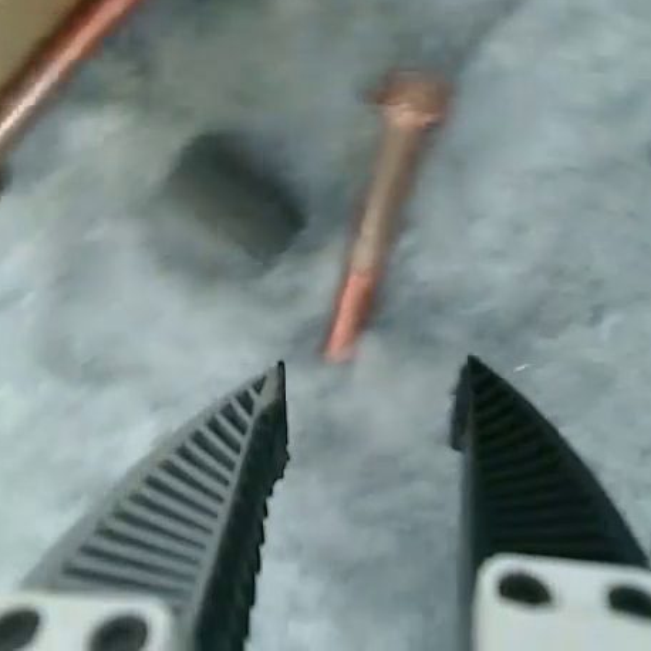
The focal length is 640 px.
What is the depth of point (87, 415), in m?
0.195
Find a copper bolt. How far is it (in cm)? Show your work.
Pixel: (412, 100)
Opposite edges: (335, 303), (422, 75)
Size in pixels = sqrt((422 - 335)^2 + (303 - 75)^2) = 244 px
Physical size ≈ 6.4 cm
Depth = focal length * physical size / size in pixels = 640 * 6.4 / 244 = 16.8 cm
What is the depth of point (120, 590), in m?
0.077
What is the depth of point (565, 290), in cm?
17.2
